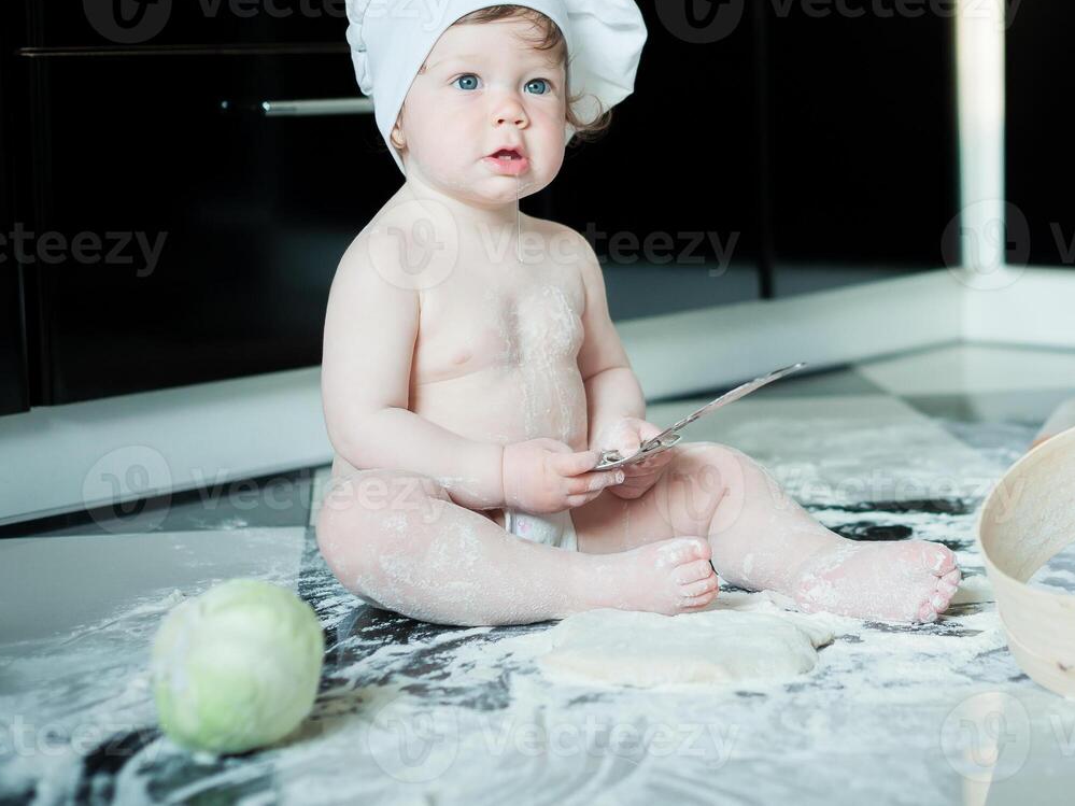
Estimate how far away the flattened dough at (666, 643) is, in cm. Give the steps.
Edge pixels: (546, 645), (828, 643)
Physical size ~ 16.6 cm
Apparent size = sqrt((828 - 546)**2 + (645 - 643)**2) = 282 px
Focal length ~ 1700 px
Depth = focal length * physical size / apparent size = 1700 * 16.6 / 282 = 100.1 cm
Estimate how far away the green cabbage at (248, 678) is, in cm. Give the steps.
Edge pixels: (237, 578), (237, 754)
Physical size ~ 9.0 cm
Apparent size = 754 - 578 = 176 px
Depth = focal length * physical size / apparent size = 1700 * 9.0 / 176 = 86.9 cm
